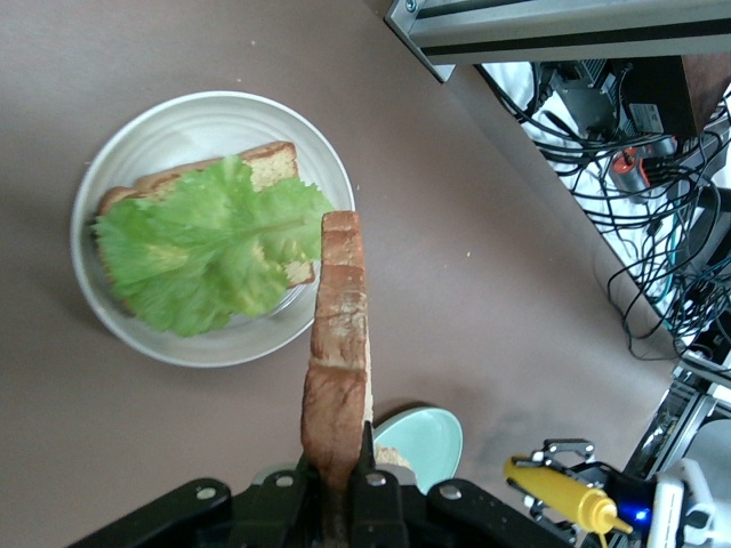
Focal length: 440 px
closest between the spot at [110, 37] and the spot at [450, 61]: spot at [110, 37]
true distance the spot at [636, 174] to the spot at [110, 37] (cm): 66.6
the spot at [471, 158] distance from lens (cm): 45.9
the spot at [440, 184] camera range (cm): 44.6
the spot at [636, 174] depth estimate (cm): 64.2
